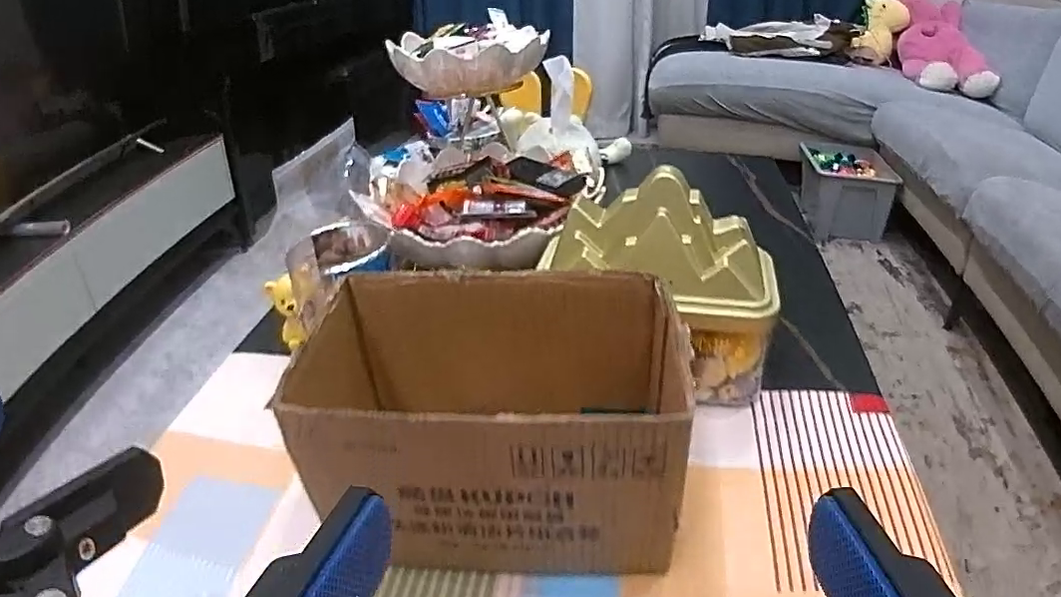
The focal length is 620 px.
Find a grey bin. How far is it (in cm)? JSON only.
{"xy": [843, 207], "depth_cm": 167.8}
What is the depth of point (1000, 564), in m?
0.78
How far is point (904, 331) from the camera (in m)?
1.34
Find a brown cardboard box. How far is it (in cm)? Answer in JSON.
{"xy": [494, 459], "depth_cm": 31.7}
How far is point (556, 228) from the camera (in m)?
0.61
